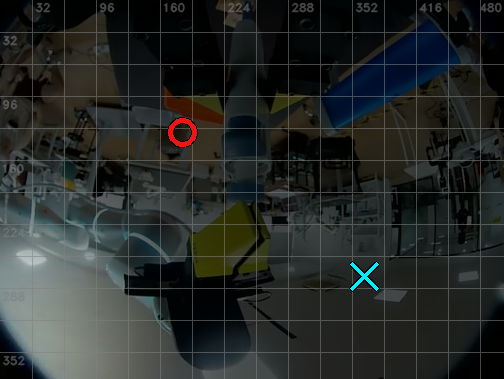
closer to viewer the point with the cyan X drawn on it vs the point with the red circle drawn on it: The point with the red circle drawn on it
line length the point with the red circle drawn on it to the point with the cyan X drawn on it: 527 cm
